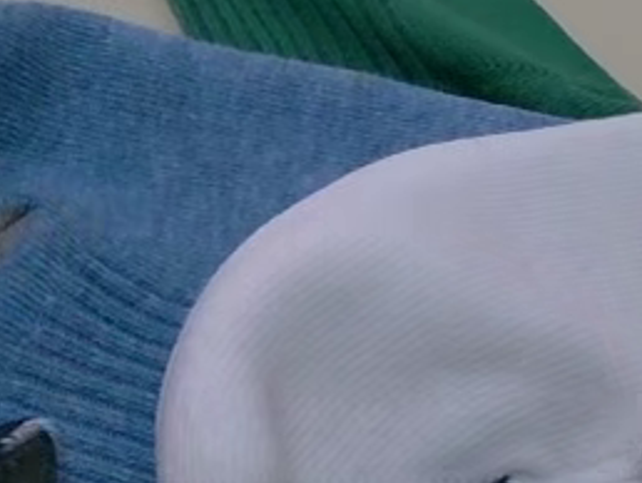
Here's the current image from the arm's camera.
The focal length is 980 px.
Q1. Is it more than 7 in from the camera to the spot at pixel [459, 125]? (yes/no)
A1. No

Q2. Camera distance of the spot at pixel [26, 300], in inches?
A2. Roughly 4.4 in from the viewpoint.

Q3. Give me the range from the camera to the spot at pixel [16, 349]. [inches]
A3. The depth is 4.3 in.

